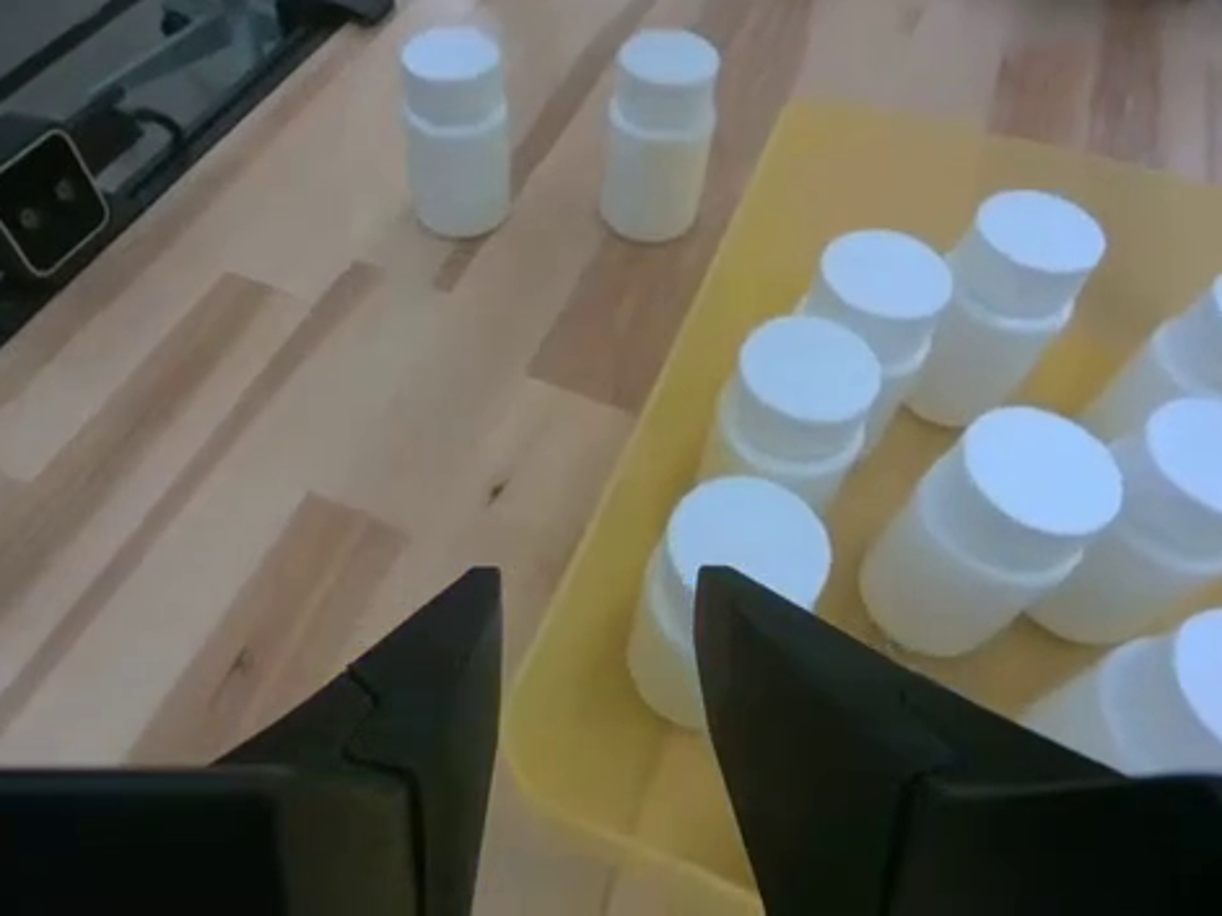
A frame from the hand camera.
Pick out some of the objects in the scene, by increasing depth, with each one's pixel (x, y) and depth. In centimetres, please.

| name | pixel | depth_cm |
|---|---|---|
| white plastic bottle | [756, 528] | 18.6 |
| white plastic bottle | [1013, 507] | 18.9 |
| white plastic bottle | [802, 390] | 20.8 |
| white plastic bottle | [891, 289] | 22.7 |
| white plastic bottle | [1026, 258] | 23.4 |
| white plastic bottle | [660, 112] | 29.8 |
| white plastic bottle | [455, 115] | 30.2 |

